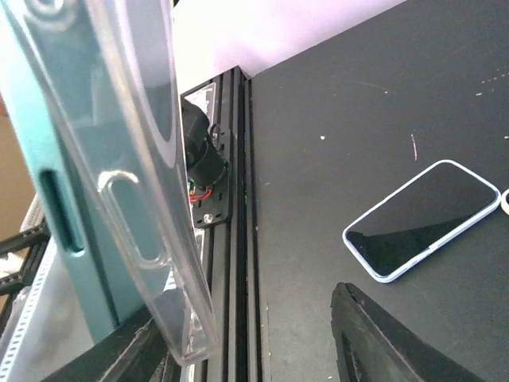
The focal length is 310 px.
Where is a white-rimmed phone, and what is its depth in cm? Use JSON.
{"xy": [448, 198], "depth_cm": 32.7}
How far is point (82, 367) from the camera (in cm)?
5.3
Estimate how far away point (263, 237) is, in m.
0.43
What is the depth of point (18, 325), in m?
0.60
